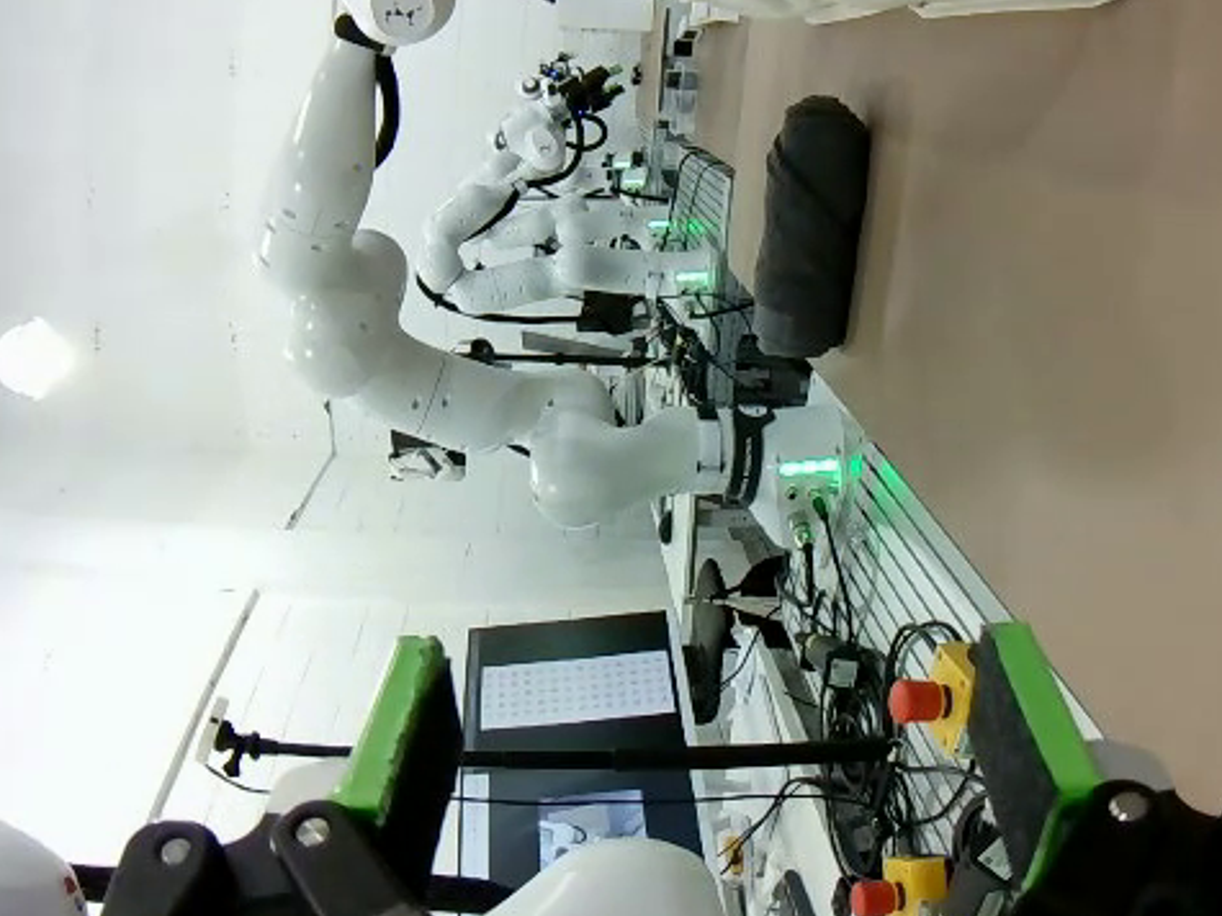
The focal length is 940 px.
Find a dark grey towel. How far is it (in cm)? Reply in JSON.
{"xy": [814, 219], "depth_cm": 72.1}
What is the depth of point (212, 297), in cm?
456.1
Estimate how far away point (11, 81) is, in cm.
386.4
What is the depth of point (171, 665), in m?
3.308
